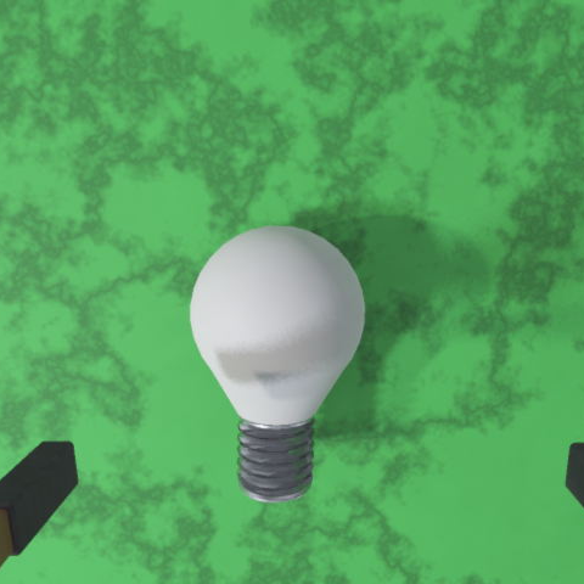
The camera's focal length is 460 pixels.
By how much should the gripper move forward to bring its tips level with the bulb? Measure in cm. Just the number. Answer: 3.2
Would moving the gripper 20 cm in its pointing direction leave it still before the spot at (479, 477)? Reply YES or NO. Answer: NO
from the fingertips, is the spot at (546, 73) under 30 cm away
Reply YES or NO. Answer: YES
